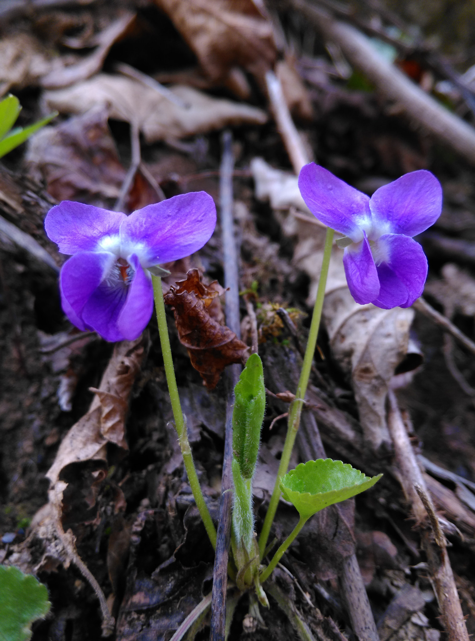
Need the farther of the purple violet flower at 123,257 and the crumpled brown leaf at 341,315 from the camera.
The crumpled brown leaf.
What would you say the width of the purple violet flower at 123,257 is? No need to be exact.
0.02 meters.
Find the distance between the green leaf at 248,415 and the camera. No need to be exact.
0.06 meters.
Pick the larger object: the crumpled brown leaf at 341,315 or the green leaf at 248,415.
The crumpled brown leaf.
